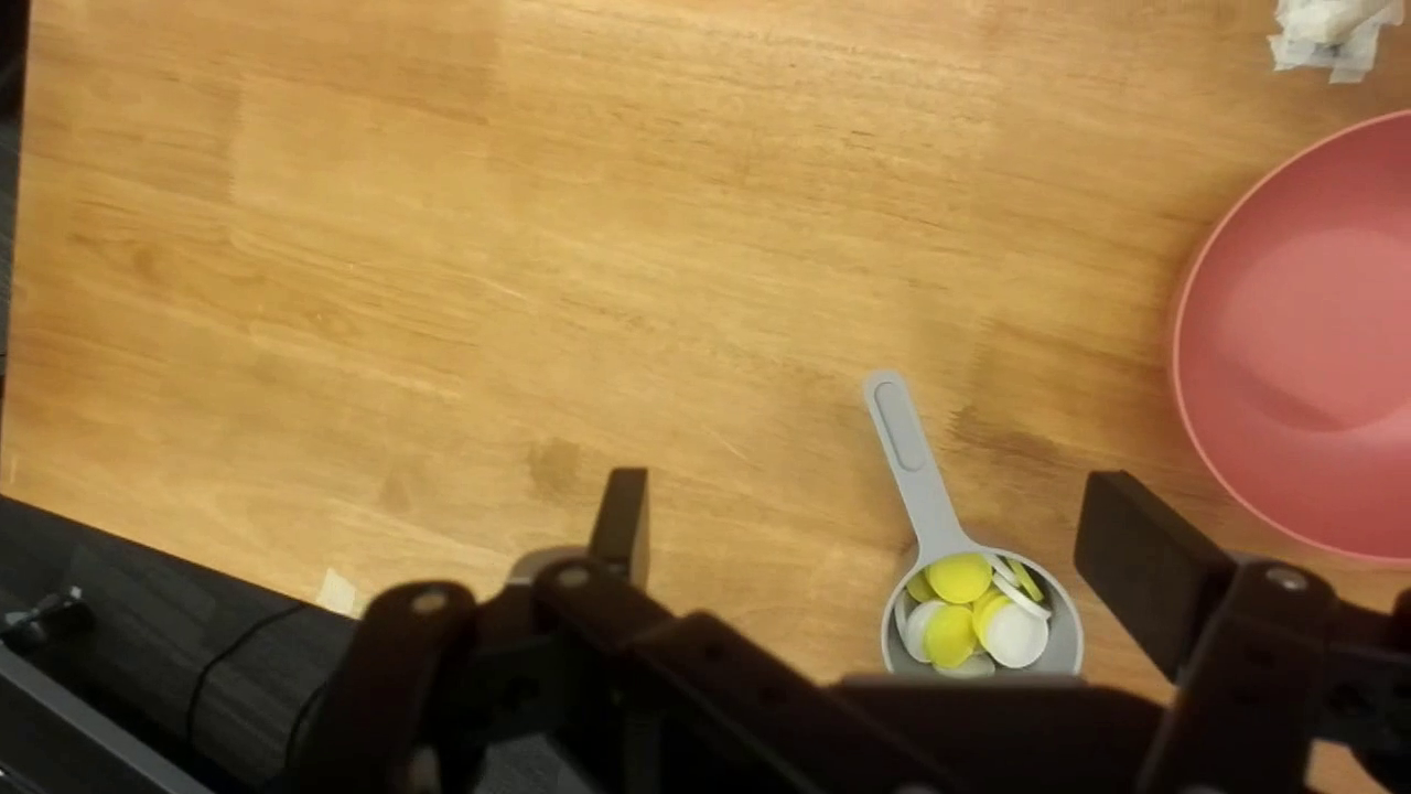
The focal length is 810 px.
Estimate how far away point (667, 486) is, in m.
0.433
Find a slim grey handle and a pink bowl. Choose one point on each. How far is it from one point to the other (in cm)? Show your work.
Slim grey handle: at (943, 538), depth ≈ 34.8 cm
Pink bowl: at (1291, 338), depth ≈ 36.1 cm
Difference across the image ≈ 18.1 cm
Depth difference = 36.1 - 34.8 = 1.3 cm
Straight-line distance = sqrt(difference across the image^2 + depth difference^2) = sqrt(18.1^2 + 1.3^2) = 18.1 cm
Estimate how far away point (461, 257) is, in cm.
43.7
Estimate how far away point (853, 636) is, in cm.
42.5
